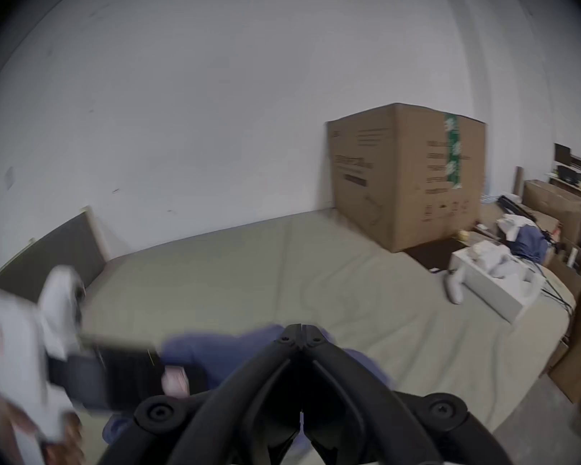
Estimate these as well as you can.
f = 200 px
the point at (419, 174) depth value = 55.6cm.
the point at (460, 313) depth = 35.6cm.
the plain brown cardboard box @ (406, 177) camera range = 55.4cm.
